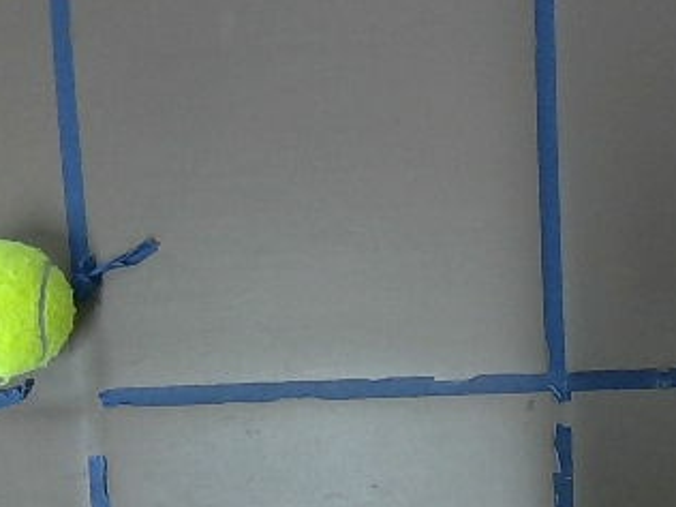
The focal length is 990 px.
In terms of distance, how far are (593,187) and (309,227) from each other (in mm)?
143

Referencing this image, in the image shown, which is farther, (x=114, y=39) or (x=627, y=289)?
(x=114, y=39)

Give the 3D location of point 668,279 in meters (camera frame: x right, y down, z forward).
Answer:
(0.163, 0.012, 0.476)

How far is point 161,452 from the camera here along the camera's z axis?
519 mm

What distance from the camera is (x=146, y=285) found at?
0.520 m

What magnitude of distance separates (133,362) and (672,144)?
11.51 inches

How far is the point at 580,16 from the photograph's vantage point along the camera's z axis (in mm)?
483

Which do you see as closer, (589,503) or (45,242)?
(589,503)

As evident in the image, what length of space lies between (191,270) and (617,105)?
0.747 feet

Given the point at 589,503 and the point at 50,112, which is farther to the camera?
the point at 50,112

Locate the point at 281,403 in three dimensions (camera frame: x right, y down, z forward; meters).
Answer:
(-0.029, 0.076, 0.509)

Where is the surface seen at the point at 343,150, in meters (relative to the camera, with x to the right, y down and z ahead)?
(0.003, -0.051, 0.503)

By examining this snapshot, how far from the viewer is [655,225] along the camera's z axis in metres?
0.477

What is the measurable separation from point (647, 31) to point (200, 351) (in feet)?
0.898

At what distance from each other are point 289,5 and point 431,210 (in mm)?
121

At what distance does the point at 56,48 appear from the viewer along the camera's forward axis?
1.730 ft

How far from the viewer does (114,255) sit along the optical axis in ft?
1.716

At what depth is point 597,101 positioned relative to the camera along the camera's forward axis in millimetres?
482

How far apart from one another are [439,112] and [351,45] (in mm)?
54

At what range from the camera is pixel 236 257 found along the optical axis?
51.2 cm

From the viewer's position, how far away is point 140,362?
1.709 ft
